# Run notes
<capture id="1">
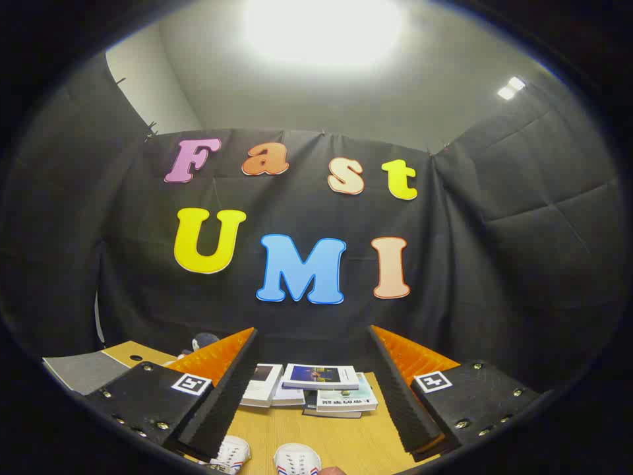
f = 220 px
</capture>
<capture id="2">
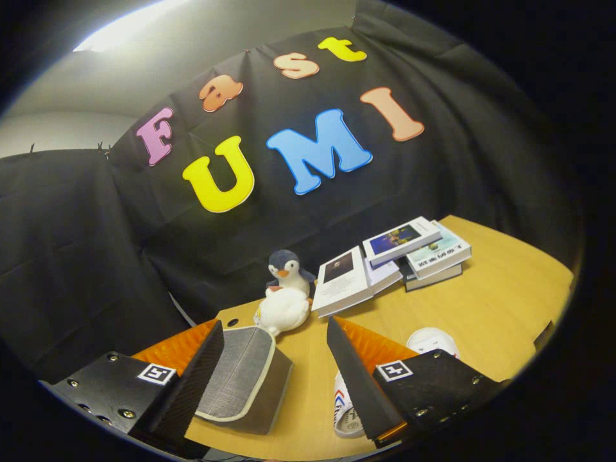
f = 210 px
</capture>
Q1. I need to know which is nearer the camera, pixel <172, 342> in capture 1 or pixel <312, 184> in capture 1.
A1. Should be pixel <172, 342> in capture 1.

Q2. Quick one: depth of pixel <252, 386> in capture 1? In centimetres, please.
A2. Around 43.9cm.

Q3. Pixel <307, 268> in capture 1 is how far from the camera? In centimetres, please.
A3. Estimated at 92.3cm.

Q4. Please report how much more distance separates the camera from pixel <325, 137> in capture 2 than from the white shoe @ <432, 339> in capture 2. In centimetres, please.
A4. Just about 53.1cm.

